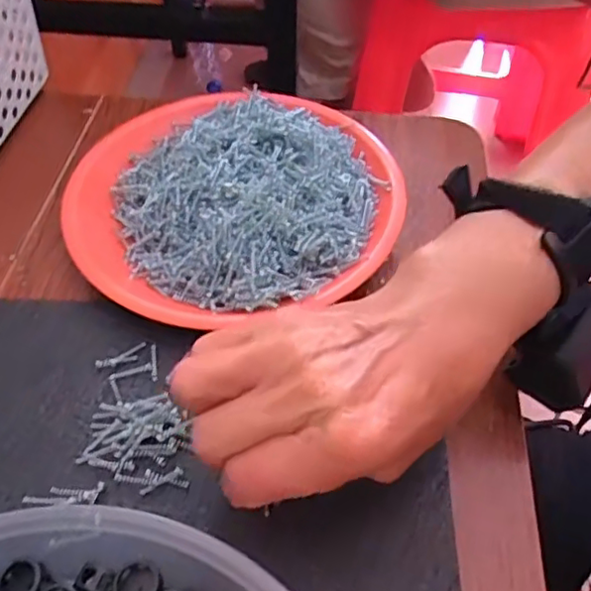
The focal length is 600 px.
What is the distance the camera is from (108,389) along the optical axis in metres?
0.290

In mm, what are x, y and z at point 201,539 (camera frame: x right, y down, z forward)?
(-34, 88, 216)

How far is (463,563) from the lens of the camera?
25.1cm

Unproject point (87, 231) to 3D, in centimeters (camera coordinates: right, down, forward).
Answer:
(-11.7, -3.6, 33.7)

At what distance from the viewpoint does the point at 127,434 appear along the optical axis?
0.890ft

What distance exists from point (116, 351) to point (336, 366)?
140mm

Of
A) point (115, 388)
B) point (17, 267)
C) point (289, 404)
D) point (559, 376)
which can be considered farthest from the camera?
point (17, 267)

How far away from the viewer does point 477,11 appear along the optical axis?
2.356 feet

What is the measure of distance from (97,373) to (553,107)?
102.4 centimetres

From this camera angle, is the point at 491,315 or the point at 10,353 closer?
the point at 491,315

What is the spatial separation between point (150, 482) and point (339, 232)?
0.528 ft

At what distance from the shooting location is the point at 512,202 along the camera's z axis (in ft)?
0.824

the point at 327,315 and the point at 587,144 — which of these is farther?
the point at 587,144

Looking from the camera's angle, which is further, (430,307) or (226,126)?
(226,126)

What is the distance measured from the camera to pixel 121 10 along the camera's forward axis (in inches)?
22.57

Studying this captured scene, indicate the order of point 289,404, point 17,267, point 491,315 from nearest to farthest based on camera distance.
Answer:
point 289,404 < point 491,315 < point 17,267

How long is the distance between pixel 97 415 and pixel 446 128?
301 millimetres

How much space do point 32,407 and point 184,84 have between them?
3.850 feet

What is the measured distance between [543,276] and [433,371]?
6.4 centimetres

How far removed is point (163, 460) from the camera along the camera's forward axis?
0.879 ft

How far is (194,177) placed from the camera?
1.129 ft

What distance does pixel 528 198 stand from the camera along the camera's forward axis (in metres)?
0.249

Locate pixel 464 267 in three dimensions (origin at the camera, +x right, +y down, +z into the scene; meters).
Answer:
(0.067, -0.011, 0.236)
